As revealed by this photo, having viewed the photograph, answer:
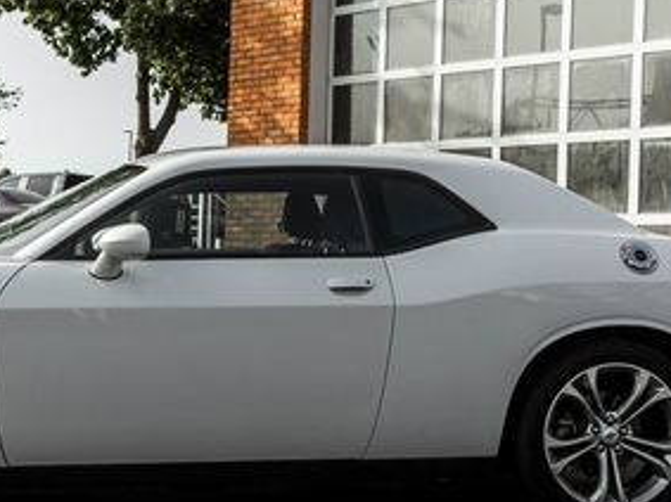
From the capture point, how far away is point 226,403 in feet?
17.3

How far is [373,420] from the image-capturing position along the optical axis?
541cm

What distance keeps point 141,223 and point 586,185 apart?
600cm

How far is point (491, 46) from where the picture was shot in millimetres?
11430

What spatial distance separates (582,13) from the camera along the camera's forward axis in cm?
1081

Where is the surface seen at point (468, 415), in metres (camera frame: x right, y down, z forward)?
(0.50, 0.63, 5.51)

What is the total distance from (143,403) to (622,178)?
6.11 m

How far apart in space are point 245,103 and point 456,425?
7.97 metres

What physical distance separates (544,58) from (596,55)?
0.46 meters

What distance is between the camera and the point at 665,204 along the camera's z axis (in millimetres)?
10278

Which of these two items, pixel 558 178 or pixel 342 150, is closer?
pixel 342 150

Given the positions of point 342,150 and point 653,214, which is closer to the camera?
point 342,150

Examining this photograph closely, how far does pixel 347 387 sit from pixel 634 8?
5.98 meters

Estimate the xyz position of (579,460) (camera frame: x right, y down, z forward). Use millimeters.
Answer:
(943, 815, 5645)

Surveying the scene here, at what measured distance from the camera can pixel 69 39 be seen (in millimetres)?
32374

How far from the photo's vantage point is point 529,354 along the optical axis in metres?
5.54

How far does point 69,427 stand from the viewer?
5176 millimetres

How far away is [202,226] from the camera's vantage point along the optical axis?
5415 millimetres

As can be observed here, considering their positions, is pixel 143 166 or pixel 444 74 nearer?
pixel 143 166

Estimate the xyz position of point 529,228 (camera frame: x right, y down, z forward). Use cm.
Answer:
(76, -9, 575)

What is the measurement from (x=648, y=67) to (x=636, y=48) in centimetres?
17
